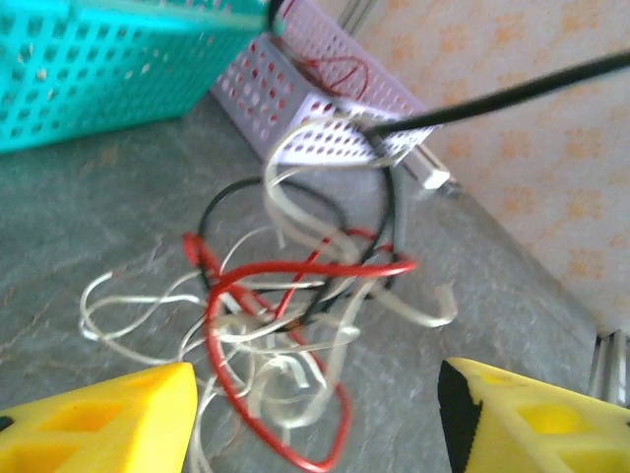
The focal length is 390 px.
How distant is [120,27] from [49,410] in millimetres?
168

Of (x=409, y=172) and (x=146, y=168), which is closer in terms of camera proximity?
(x=146, y=168)

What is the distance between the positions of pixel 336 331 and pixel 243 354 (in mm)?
71

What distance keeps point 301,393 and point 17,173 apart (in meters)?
0.19

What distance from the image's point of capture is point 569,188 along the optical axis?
1.992ft

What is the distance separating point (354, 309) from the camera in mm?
264

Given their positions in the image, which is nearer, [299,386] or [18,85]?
[18,85]

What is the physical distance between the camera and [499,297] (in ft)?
1.41

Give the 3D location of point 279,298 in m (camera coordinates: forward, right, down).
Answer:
(0.246, -0.020, 0.038)

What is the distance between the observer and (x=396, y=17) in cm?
74.1

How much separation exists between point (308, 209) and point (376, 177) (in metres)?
0.16

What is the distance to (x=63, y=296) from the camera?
0.17 meters

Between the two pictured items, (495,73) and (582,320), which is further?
(495,73)

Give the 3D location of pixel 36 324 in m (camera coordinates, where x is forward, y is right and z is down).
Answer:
(0.160, -0.114, 0.036)

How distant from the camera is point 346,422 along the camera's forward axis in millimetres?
208

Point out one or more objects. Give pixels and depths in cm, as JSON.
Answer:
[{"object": "desk", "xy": [89, 197], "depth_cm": 21.9}]

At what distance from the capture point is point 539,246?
2.115 ft

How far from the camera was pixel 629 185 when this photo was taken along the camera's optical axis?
1.844 feet
